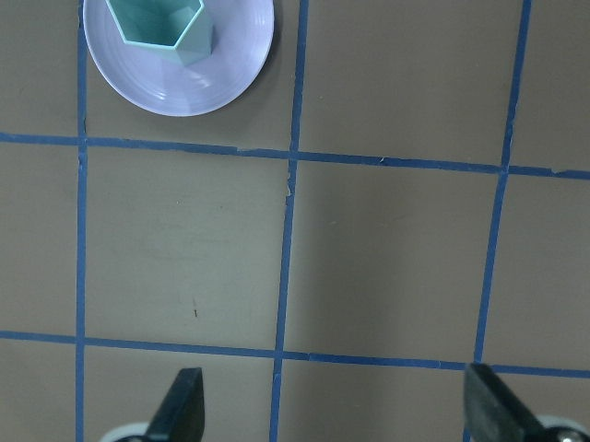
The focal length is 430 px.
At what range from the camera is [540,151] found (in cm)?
48.6

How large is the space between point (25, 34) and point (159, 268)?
302mm

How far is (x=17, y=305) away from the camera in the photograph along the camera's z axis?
20.38 inches

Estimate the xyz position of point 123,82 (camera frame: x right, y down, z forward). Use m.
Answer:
(-0.189, -0.153, 0.464)

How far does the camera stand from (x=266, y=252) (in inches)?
19.92

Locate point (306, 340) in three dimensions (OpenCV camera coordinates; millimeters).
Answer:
(11, 143, 520)

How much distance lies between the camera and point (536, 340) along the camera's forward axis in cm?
51.6

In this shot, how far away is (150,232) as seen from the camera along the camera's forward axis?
504 millimetres

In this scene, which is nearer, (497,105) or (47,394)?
(497,105)

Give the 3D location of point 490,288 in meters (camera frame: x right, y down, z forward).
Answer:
(0.230, 0.078, 0.508)

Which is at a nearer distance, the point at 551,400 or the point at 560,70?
the point at 560,70

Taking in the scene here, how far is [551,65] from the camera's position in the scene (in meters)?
0.473

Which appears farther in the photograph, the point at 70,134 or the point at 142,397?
the point at 142,397

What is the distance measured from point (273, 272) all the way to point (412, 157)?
21.0cm

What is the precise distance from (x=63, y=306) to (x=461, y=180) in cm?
49.6

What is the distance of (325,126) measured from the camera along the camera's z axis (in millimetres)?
485

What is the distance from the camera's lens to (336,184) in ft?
1.621

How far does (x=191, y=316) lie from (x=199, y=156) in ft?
0.632

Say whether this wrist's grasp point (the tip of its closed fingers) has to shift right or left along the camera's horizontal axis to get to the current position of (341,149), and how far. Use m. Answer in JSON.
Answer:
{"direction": "right", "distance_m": 0.038}

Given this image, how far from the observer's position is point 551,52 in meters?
0.472

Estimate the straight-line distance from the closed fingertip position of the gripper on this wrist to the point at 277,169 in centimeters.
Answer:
35.5

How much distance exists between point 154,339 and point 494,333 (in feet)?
1.353

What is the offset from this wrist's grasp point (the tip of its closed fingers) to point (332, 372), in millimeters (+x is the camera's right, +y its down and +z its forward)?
(30, 126, 364)

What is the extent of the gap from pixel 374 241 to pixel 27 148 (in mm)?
417

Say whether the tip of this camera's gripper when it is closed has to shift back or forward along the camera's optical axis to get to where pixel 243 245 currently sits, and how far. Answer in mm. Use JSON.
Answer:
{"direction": "forward", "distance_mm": 345}
